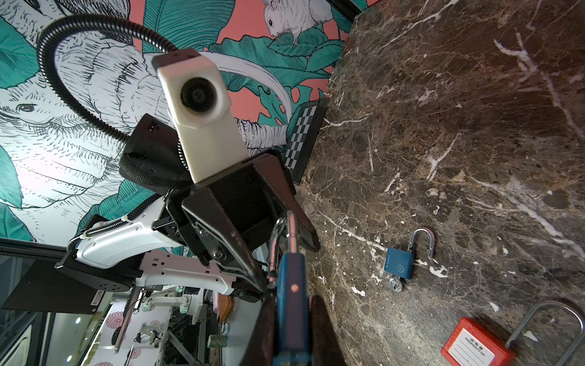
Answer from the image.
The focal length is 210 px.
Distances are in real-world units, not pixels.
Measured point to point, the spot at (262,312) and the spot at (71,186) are 0.82 m apart.
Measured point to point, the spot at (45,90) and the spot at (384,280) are 0.87 m apart.
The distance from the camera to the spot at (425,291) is 0.26 m.
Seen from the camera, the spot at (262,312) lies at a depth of 0.08 m.
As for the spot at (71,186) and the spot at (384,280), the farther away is the spot at (71,186).
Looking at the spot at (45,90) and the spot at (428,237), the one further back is the spot at (45,90).
